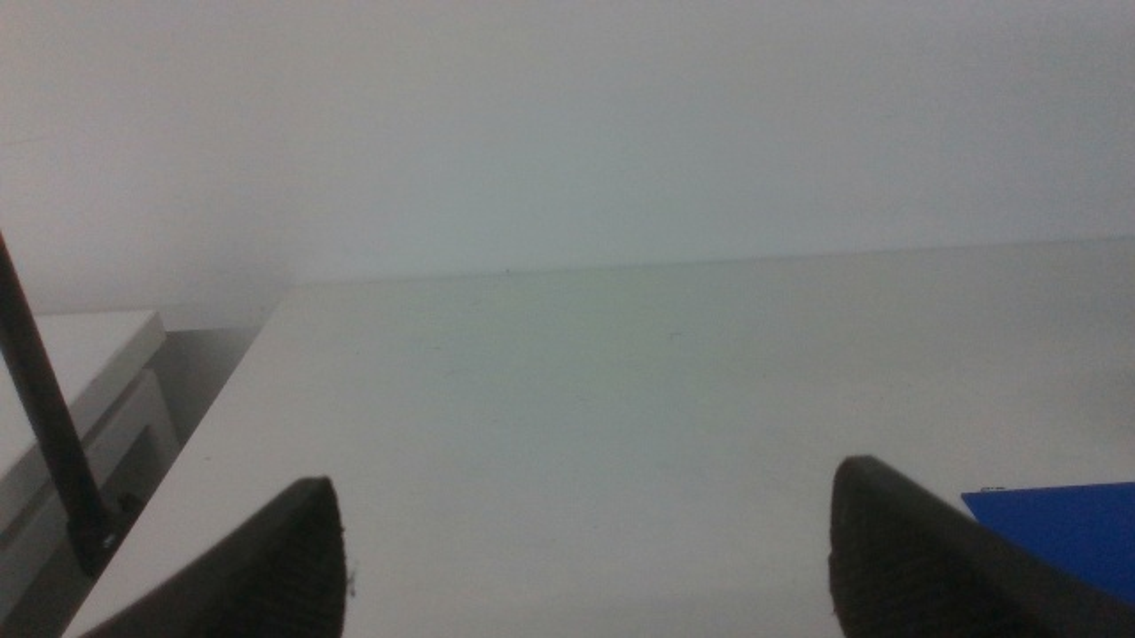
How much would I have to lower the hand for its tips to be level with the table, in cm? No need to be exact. 17
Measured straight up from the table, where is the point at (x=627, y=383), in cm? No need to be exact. 0
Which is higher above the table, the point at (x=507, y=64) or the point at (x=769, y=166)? point at (x=507, y=64)
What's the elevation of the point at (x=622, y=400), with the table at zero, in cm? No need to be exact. 0
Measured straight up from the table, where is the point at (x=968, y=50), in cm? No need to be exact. 15
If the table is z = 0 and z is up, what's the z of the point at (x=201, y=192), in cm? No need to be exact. 8
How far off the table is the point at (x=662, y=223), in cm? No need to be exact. 4
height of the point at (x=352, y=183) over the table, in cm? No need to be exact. 8
